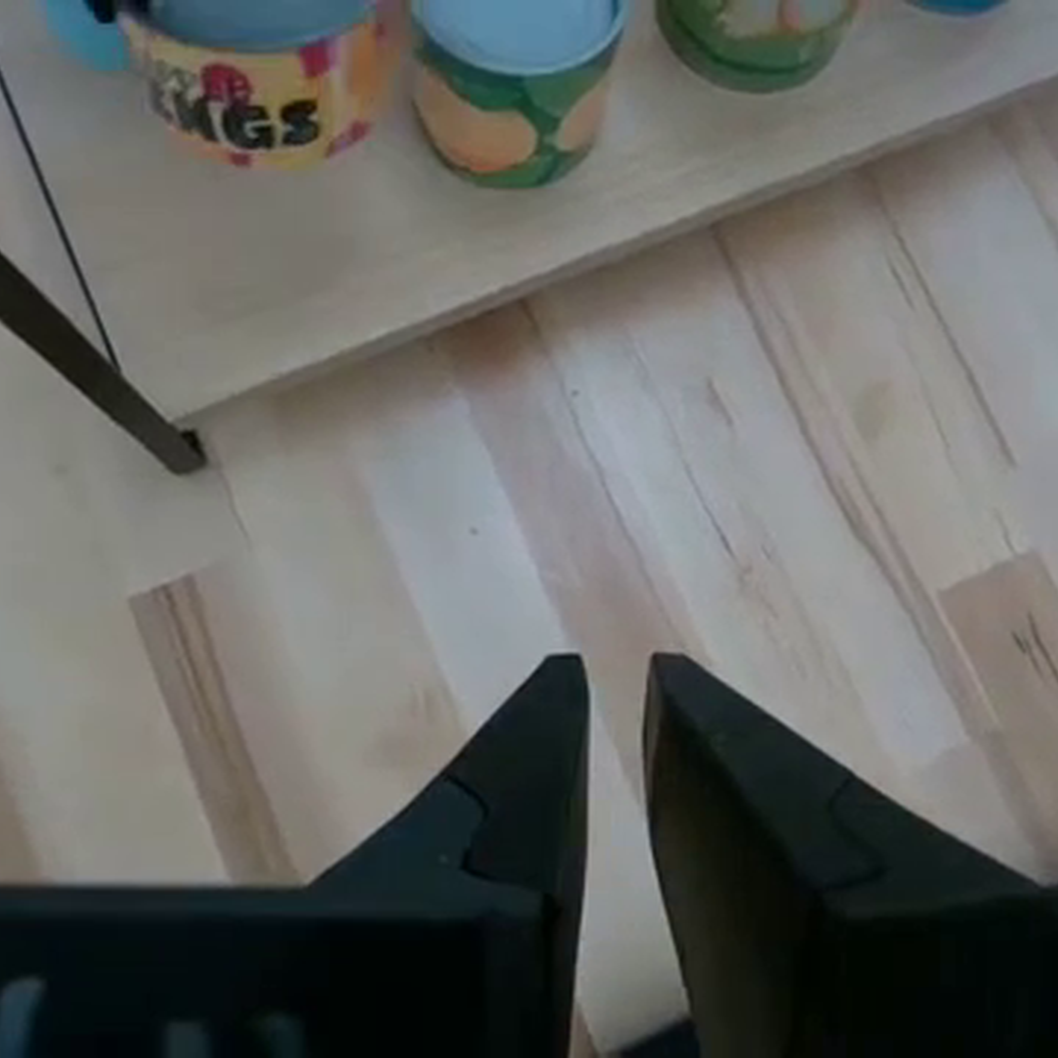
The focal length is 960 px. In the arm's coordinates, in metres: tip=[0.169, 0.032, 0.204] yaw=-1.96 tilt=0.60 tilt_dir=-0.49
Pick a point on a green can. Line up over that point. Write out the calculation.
Green can: pixel (756, 45)
Where the gripper would land: (518, 741)
Gap right in the picture ≈ 0.072 m
Gap up in the picture ≈ 0.218 m
Picture right, in the arm's axes = (cos(yaw), sin(yaw)) = (cos(-1.96), sin(-1.96)) = (-0.379, -0.925)
Picture up, in the arm's axes = (-sin(yaw), cos(yaw)) = (0.925, -0.379)
Move = gap right · picture right + gap up · picture up = 0.072 · (-0.379, -0.925) + 0.218 · (0.925, -0.379) = (0.174, -0.149) m
Goal = tip + move = (0.169, 0.032) + (0.174, -0.149) = (0.343, -0.117) m
Distance to move = √(0.174² + (-0.149)²) = 0.229 m
Already lined up (within 0.02 m)? 0.229 ≥ 0.02, so no
